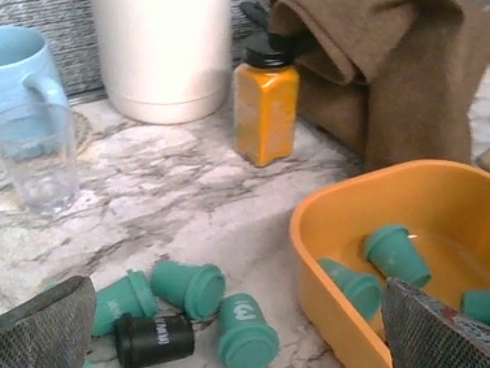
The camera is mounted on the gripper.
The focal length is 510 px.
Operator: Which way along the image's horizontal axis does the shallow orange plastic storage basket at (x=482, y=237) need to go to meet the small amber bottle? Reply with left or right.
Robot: left
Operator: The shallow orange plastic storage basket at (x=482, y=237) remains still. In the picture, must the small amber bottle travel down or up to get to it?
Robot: down
